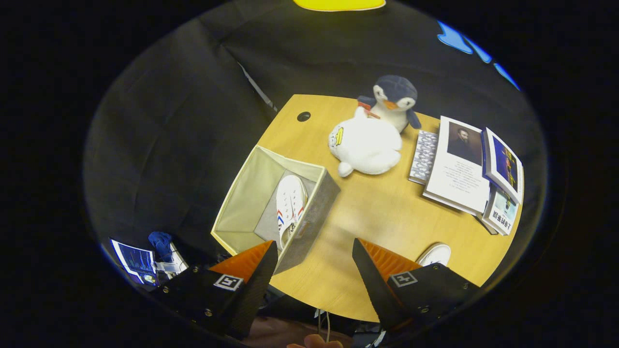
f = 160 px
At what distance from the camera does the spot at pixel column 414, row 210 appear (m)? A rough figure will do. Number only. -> 0.34
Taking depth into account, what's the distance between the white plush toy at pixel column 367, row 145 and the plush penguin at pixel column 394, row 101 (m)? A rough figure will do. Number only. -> 0.13
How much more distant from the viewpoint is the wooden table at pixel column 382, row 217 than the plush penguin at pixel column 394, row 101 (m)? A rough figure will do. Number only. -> 0.09
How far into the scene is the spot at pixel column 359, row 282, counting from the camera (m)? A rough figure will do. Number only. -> 0.31
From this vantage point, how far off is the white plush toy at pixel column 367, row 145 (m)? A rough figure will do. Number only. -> 0.33
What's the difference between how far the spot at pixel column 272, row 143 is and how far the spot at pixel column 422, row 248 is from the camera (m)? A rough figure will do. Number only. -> 0.28
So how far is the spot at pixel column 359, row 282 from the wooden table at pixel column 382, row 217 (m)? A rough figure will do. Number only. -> 0.20
